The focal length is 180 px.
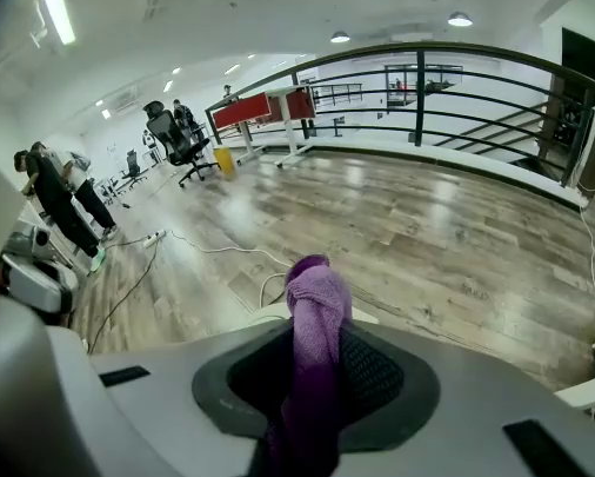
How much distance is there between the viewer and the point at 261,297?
0.726 metres

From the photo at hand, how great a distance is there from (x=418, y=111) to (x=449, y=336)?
1.638 metres

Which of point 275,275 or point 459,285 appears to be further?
point 275,275

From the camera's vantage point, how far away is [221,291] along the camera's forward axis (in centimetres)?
80.2

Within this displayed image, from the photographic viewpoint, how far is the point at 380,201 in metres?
0.989

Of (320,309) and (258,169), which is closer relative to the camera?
(320,309)

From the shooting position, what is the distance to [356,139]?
1.775 m

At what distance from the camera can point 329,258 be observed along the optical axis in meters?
0.784

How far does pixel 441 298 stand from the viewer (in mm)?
500

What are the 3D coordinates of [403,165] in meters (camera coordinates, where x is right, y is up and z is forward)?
(0.886, 0.618, 1.271)

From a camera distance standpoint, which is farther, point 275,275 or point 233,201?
point 233,201

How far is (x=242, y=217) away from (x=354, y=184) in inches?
32.90

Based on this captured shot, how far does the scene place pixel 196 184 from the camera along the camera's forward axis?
2216 millimetres

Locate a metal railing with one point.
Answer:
(455, 84)

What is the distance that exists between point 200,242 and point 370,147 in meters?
1.696

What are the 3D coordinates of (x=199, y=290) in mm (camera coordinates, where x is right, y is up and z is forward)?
(-500, -261, 840)

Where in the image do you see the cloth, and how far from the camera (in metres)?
(312, 342), 0.084 metres

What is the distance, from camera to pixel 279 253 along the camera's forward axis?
2.913 feet

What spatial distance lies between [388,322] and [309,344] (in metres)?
0.567
